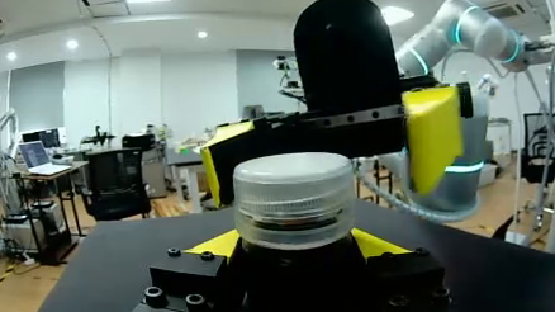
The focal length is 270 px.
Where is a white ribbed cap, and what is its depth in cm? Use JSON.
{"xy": [292, 198], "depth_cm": 7.9}
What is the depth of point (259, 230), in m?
0.081
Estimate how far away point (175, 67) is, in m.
3.976
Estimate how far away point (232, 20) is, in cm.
323.9
